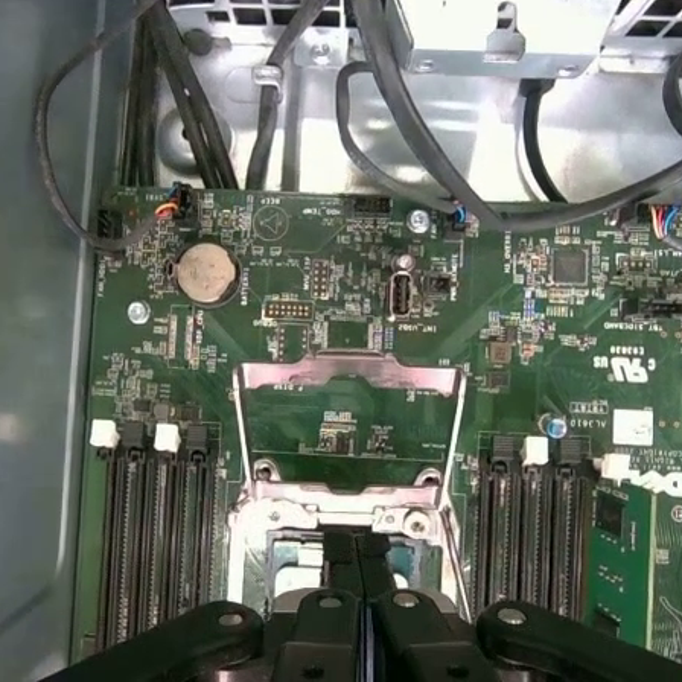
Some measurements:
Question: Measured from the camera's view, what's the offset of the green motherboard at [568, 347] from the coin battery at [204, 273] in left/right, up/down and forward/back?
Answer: Right 122 millimetres, down 25 millimetres and forward 0 millimetres.

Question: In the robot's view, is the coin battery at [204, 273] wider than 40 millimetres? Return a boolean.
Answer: False

